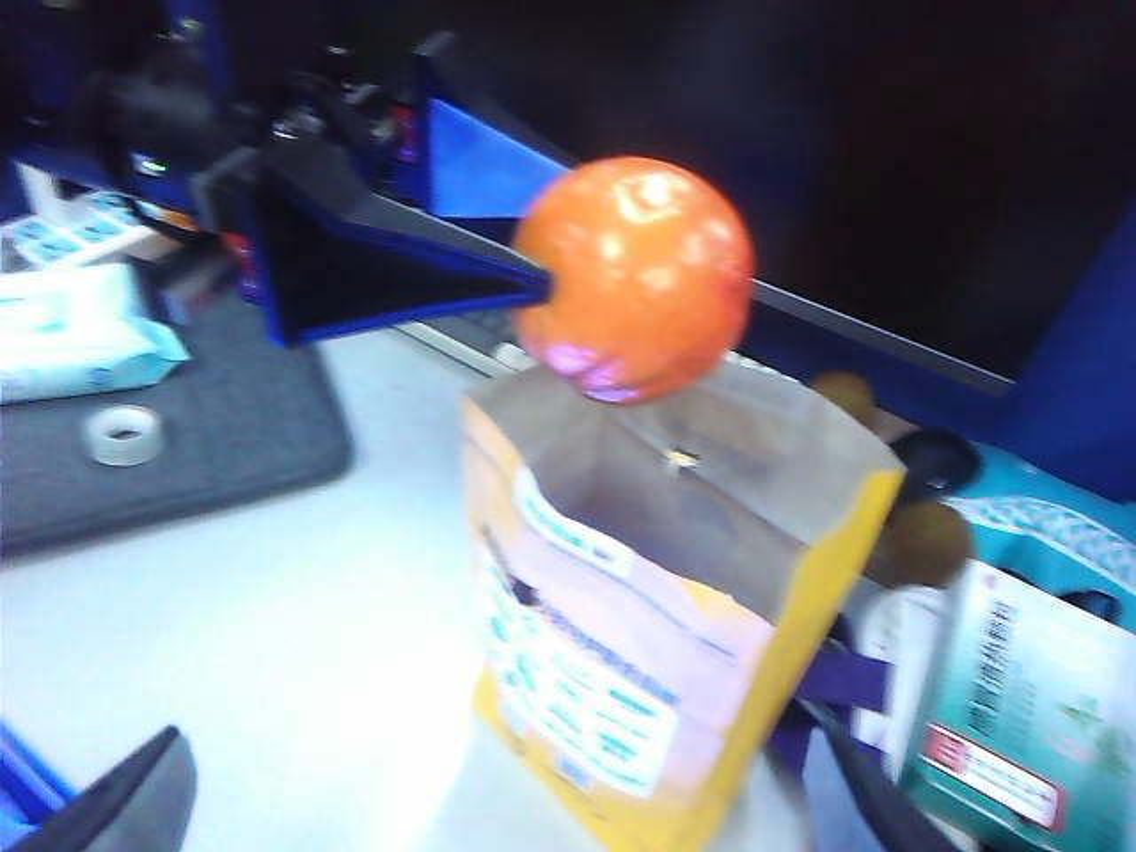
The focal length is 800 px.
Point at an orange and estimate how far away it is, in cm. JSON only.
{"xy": [645, 249], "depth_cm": 22.9}
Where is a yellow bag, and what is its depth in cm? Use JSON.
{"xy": [671, 545], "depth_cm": 41.9}
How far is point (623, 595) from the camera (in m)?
0.287
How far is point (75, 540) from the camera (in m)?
0.550
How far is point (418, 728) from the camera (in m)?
0.498
